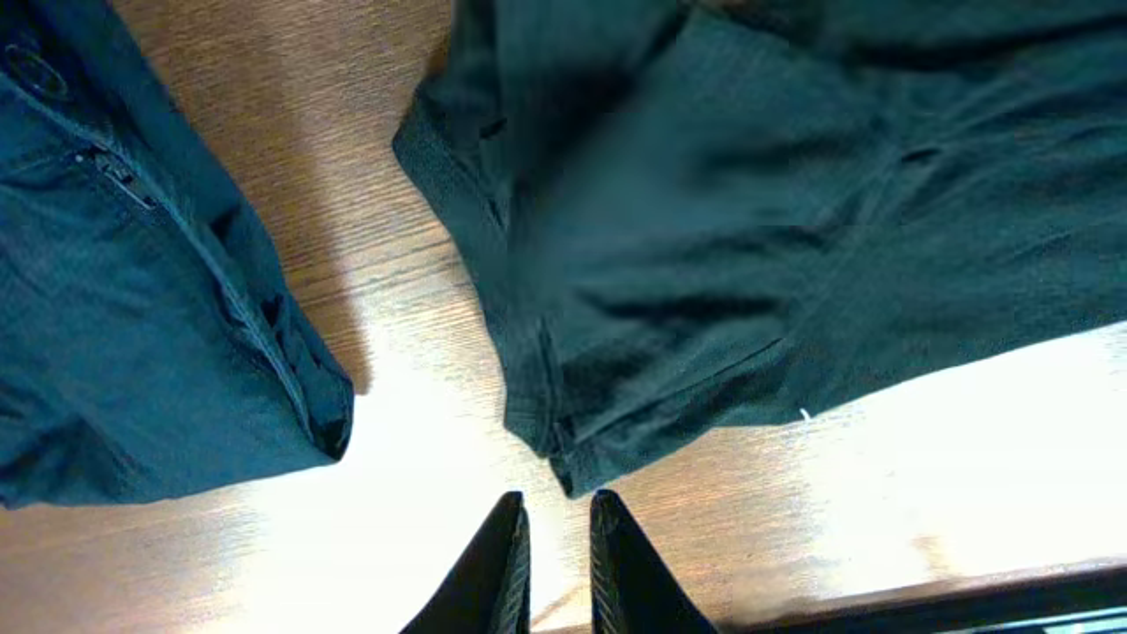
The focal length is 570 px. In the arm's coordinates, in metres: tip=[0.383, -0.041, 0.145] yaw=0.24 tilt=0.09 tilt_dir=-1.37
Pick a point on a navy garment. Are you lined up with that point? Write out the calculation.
Navy garment: at (178, 388)
Spot straight below the gripper: (566, 213)
Error right in the picture ≈ -0.142 m
Error up in the picture ≈ -0.054 m
Picture right, in the arm's axes = (cos(yaw), sin(yaw)) = (cos(0.24), sin(0.24)) = (0.971, 0.238)
Picture up, in the arm's axes = (-sin(yaw), cos(yaw)) = (-0.238, 0.971)
Move = error right · picture right + error up · picture up = -0.142 · (0.971, 0.238) + (-0.054) · (-0.238, 0.971) = (-0.125, -0.086) m
Target = tip + move = (0.383, -0.041) + (-0.125, -0.086) = (0.258, -0.127) m
Length of the move = √((-0.125)² + (-0.086)²) = 0.152 m
Lined up (within 0.02 m)? 0.152 ≥ 0.02, so no
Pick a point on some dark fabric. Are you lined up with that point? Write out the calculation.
Dark fabric: at (777, 199)
Spot straight below the gripper: (566, 213)
Error right in the picture ≈ 0.081 m
Error up in the picture ≈ 0.004 m
Picture right, in the arm's axes = (cos(yaw), sin(yaw)) = (cos(0.24), sin(0.24)) = (0.971, 0.238)
Picture up, in the arm's axes = (-sin(yaw), cos(yaw)) = (-0.238, 0.971)
Move = error right · picture right + error up · picture up = 0.081 · (0.971, 0.238) + 0.004 · (-0.238, 0.971) = (0.078, 0.023) m
Target = tip + move = (0.383, -0.041) + (0.078, 0.023) = (0.461, -0.018) m
Length of the move = √(0.078² + 0.023²) = 0.081 m
Lined up (within 0.02 m)? 0.081 ≥ 0.02, so no
